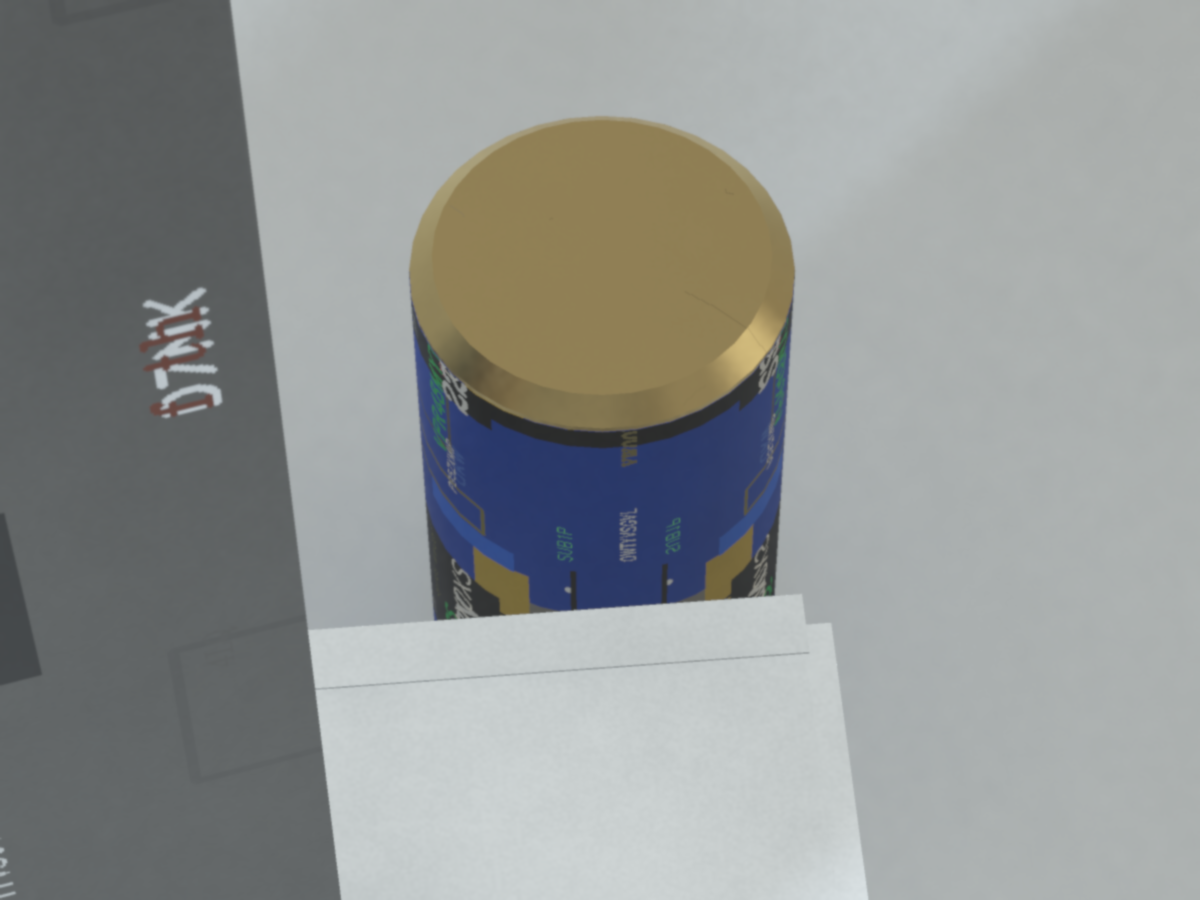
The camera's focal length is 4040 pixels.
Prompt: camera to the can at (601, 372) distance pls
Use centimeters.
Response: Roughly 67.5 cm.

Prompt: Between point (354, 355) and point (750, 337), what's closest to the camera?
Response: Should be point (750, 337).

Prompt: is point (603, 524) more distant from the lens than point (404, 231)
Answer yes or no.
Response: no

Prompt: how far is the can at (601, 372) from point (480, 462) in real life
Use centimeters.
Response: Close to 3.3 cm.

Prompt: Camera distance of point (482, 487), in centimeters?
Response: Estimated at 70.2 cm.

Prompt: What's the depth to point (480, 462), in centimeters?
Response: 69.6 cm, roughly.

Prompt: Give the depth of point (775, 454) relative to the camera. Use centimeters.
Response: Approximately 71.8 cm.

